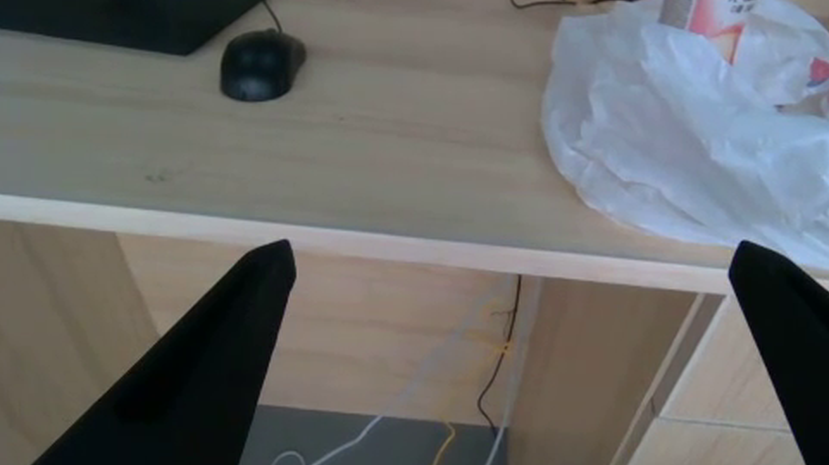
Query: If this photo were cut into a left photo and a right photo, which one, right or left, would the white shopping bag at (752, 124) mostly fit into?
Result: Right.
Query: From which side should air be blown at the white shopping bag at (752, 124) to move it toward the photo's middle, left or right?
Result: Right.
